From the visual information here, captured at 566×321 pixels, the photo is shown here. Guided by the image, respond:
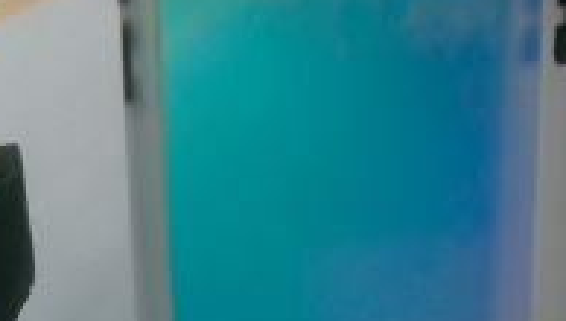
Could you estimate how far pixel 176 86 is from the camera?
84 millimetres

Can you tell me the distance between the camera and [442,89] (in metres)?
0.097

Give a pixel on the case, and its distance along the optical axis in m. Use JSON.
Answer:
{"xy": [345, 188], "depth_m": 0.095}

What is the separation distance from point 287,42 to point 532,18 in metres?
0.040

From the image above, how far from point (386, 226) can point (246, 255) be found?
2.2 centimetres

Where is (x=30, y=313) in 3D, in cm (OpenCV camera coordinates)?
(-8.6, 5.2, 21.2)

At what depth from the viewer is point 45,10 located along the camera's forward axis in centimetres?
37.5

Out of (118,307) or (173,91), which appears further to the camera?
(118,307)

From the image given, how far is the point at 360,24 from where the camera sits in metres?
0.091

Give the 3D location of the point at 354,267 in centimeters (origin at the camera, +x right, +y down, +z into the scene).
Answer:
(1.1, 1.6, 9.8)

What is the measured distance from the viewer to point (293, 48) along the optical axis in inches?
3.48

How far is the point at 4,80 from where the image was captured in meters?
0.324

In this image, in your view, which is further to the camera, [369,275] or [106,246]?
[106,246]

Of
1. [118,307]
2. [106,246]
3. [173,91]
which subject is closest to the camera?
[173,91]

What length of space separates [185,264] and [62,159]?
0.200m

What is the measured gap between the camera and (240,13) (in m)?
0.085

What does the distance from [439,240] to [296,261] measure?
0.078ft

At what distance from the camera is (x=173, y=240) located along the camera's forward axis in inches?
3.46
